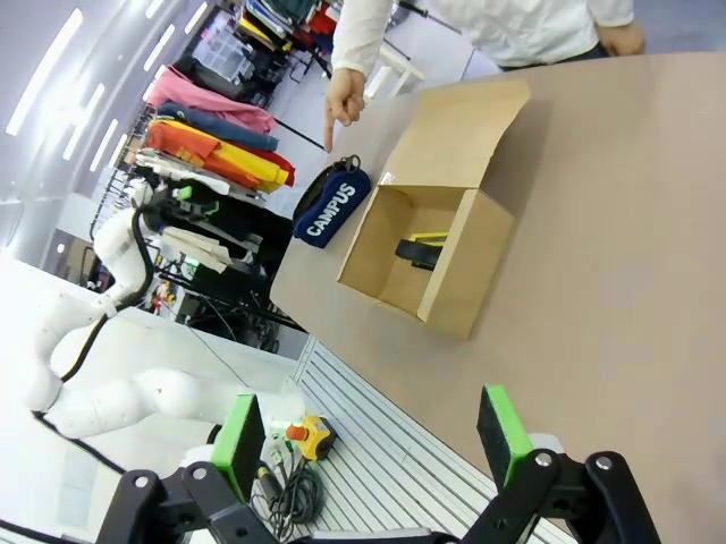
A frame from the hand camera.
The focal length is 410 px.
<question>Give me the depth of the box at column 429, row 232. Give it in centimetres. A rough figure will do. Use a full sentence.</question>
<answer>The camera sees the box at column 429, row 232 at a depth of 68 cm.</answer>
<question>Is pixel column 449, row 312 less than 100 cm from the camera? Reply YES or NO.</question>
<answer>YES</answer>
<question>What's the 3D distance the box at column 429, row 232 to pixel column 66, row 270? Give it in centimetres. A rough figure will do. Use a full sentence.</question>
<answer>The direct distance between the box at column 429, row 232 and pixel column 66, row 270 works out to 642 cm.</answer>
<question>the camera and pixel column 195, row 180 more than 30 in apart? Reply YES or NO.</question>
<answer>YES</answer>
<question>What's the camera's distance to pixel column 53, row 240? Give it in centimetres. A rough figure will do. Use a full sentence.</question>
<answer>The camera is separated from pixel column 53, row 240 by 500 cm.</answer>
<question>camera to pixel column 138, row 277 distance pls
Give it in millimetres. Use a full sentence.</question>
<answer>Along the camera's viewing axis, pixel column 138, row 277 is 889 mm out.</answer>
